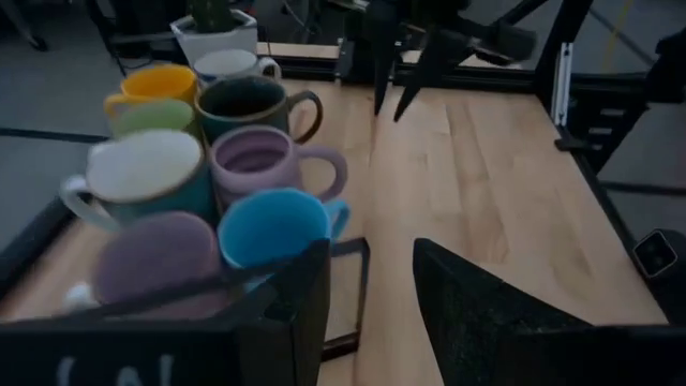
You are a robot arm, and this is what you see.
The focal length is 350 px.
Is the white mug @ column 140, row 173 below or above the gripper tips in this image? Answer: Above.
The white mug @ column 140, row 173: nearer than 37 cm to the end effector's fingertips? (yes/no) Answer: Yes.
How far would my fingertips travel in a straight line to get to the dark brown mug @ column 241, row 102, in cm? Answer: About 35.8 cm.
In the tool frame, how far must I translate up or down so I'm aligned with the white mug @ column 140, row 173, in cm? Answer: 2.4 cm down.
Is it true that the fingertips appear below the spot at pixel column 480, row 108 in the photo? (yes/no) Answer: Yes.
